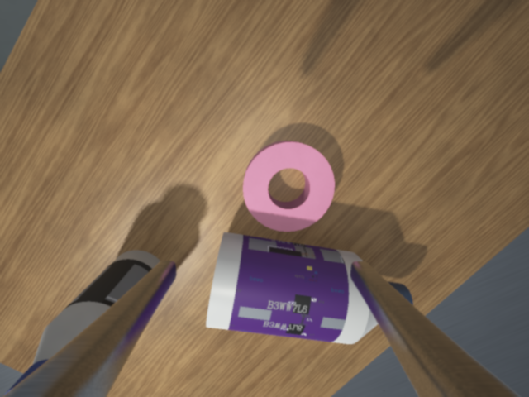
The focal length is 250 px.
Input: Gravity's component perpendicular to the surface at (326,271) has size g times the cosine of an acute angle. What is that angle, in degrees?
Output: About 58 degrees
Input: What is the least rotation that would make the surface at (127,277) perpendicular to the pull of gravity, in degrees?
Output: About 90 degrees
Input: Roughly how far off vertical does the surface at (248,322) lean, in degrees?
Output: About 76 degrees
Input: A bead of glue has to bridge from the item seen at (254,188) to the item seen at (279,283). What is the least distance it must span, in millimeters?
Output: About 7 millimeters
